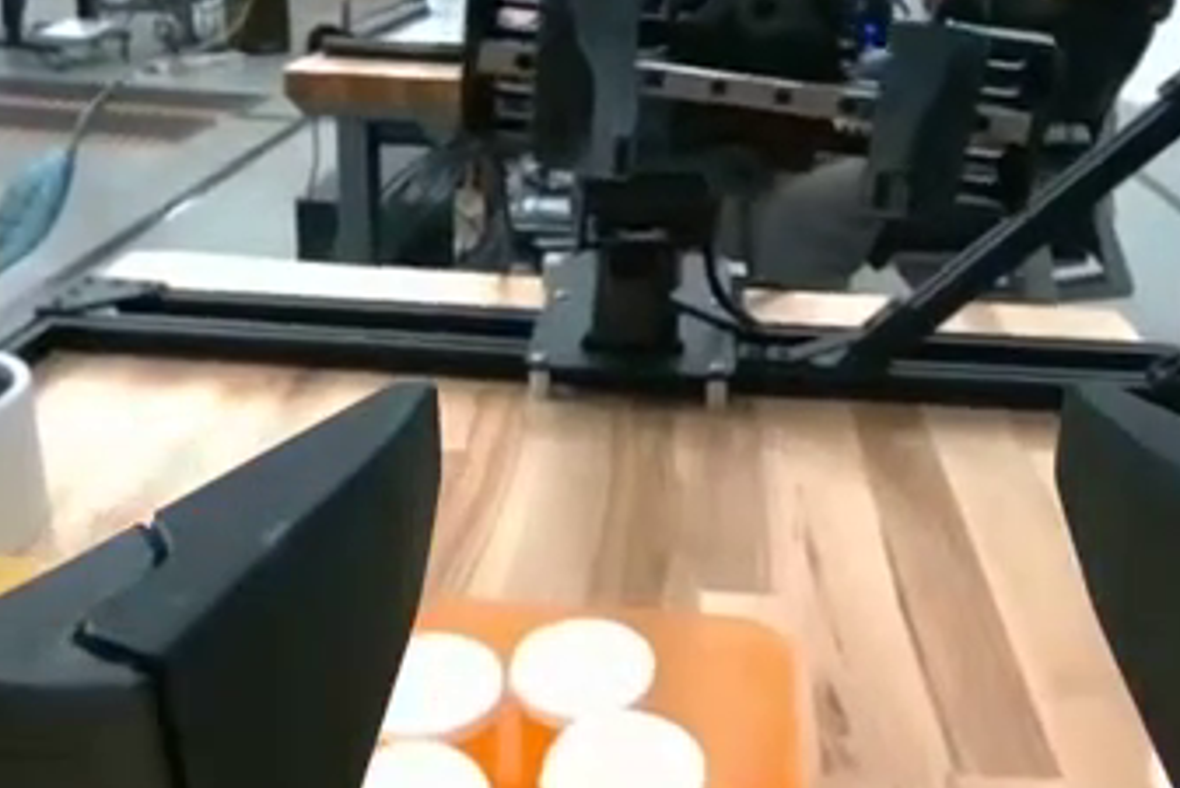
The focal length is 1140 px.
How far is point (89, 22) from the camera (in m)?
4.96
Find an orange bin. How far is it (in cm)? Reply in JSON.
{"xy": [726, 677], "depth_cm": 39.4}
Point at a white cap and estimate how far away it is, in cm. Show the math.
Pixel: (628, 765)
Opposite edges: (540, 780), (705, 780)
Span in pixels = 705 − 540 = 165 px
Real span ≈ 4.6 cm
Depth = focal length × real span ÷ span in pixels = 1140 × 4.6 ÷ 165 = 31.8 cm
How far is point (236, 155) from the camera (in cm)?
381.5
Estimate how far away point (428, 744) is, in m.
0.33
